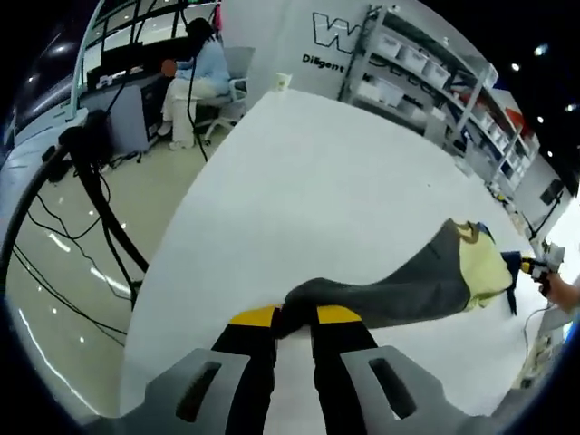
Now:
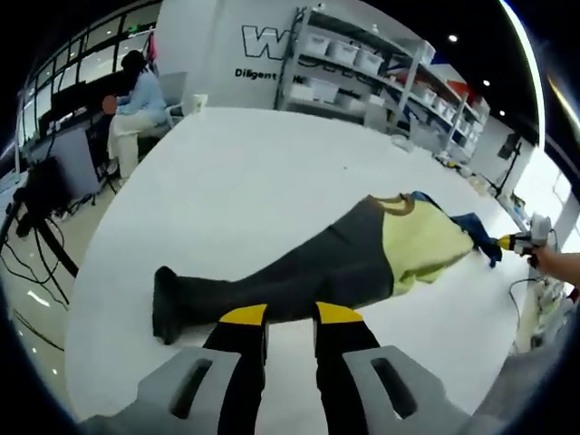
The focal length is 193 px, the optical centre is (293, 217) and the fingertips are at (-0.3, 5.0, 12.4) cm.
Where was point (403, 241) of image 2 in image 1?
[472, 268]
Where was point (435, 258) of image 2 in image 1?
[491, 288]
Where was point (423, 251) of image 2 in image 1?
[484, 279]
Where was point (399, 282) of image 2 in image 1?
[470, 301]
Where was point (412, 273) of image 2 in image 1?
[477, 296]
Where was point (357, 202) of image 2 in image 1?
[442, 224]
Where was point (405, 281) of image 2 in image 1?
[472, 302]
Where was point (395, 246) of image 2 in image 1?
[468, 271]
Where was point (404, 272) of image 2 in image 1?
[475, 294]
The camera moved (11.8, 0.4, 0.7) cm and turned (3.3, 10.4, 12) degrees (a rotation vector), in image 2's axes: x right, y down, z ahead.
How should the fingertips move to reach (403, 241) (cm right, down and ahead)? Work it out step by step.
Match in image 1: (472, 268)
Lens distortion: too large to triangulate
Estimated depth: about 27.1 cm
Right of the camera: about 17.6 cm
Down from the camera: about 3.9 cm
From the fingertips = (right, down, depth) - fingertips = (17.6, 3.9, 27.1) - (-0.3, 5.0, 12.4) = (17.9, -1.1, 14.7) cm
Between the fingers? no
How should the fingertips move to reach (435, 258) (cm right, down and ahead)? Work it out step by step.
Match in image 1: (491, 288)
Lens distortion: too large to triangulate
Estimated depth: about 24.3 cm
Right of the camera: about 22.8 cm
Down from the camera: about 6.7 cm
From the fingertips = (right, down, depth) - fingertips = (22.8, 6.7, 24.3) - (-0.3, 5.0, 12.4) = (23.1, 1.7, 11.9) cm
Between the fingers? no
